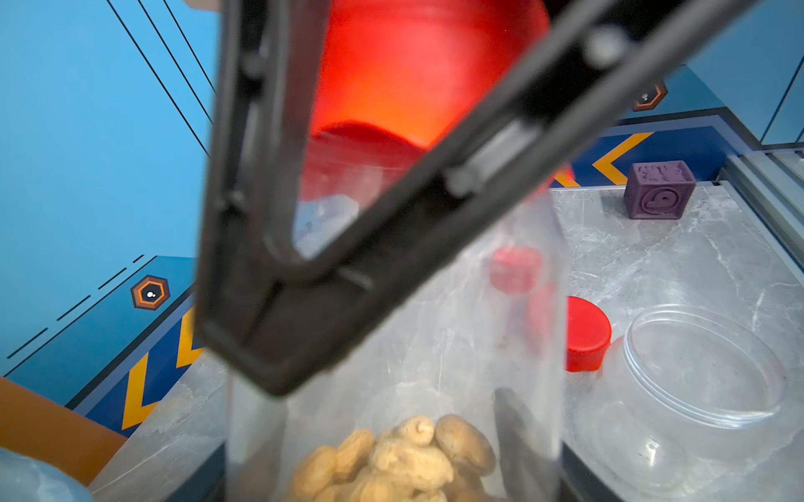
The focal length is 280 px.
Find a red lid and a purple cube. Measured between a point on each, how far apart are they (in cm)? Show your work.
Red lid: pixel (587, 321), depth ≈ 28.4 cm
Purple cube: pixel (660, 187), depth ≈ 37.0 cm
Offset in the image plane ≈ 21.2 cm
Depth offset = 37.0 - 28.4 = 8.6 cm
Total distance = √(offset in the image plane² + depth offset²) = √(21.2² + 8.6²) = 22.9 cm
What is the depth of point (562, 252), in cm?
39.4
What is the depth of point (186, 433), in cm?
34.4
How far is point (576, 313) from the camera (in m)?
0.291
